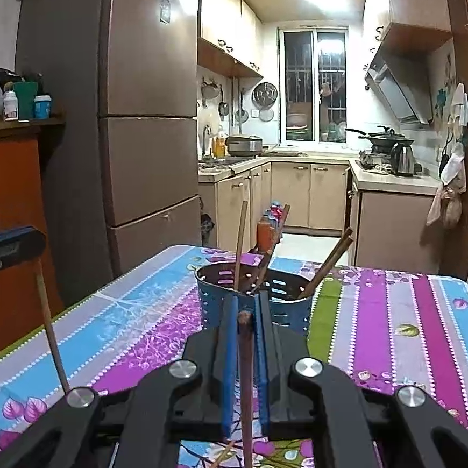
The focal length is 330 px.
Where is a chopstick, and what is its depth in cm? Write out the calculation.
Pixel: (344, 242)
Opposite edges: (304, 298), (351, 232)
Apparent size = √((351 − 304)² + (298 − 232)²) = 81 px
True size ≈ 8.8 cm
Distance = focal length × true size / apparent size = 330 × 8.8 / 81 = 35.9 cm
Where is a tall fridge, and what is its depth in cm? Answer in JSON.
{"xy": [111, 36], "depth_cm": 82.6}
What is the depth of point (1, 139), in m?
0.756
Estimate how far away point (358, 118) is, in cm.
329.9
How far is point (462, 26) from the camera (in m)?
1.121
